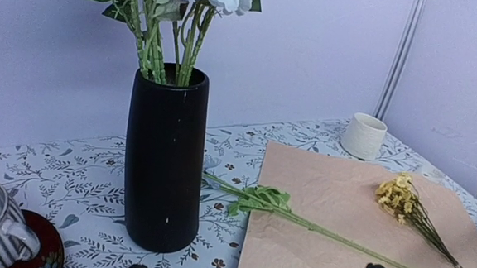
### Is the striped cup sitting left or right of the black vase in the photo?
left

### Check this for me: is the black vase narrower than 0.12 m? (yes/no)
yes

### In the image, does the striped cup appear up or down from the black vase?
down

